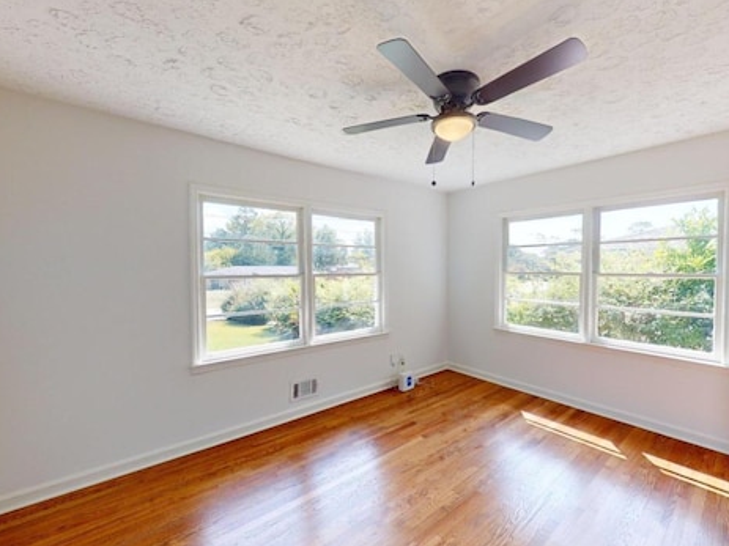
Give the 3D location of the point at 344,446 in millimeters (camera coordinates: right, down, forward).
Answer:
(-143, 1368, 2713)

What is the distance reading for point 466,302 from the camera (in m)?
4.37

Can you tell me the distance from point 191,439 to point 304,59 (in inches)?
107

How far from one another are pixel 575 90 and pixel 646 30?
0.50m

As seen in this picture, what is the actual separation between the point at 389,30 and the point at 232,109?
124cm

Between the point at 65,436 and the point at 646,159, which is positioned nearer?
the point at 65,436

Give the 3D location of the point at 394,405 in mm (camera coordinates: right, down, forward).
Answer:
(327, 1349, 3464)

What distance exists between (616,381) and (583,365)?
0.30 metres

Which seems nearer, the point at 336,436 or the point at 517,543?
the point at 517,543

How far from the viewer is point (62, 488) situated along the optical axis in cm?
226

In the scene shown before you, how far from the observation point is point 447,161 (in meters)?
3.21

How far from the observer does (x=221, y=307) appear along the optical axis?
2936 millimetres

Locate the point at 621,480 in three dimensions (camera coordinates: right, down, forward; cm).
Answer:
(170, 137, 212)

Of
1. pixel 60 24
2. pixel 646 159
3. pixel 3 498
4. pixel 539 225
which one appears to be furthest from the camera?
pixel 539 225

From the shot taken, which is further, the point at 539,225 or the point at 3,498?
the point at 539,225

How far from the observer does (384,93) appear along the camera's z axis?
2.01 meters

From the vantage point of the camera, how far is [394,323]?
4.03 metres

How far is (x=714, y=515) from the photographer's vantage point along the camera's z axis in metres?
1.78

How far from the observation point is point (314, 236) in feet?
11.4

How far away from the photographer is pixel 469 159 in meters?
3.16

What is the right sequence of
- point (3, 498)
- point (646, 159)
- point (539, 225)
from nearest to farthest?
point (3, 498) → point (646, 159) → point (539, 225)

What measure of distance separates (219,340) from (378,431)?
5.05 feet

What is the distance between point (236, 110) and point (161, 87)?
41cm
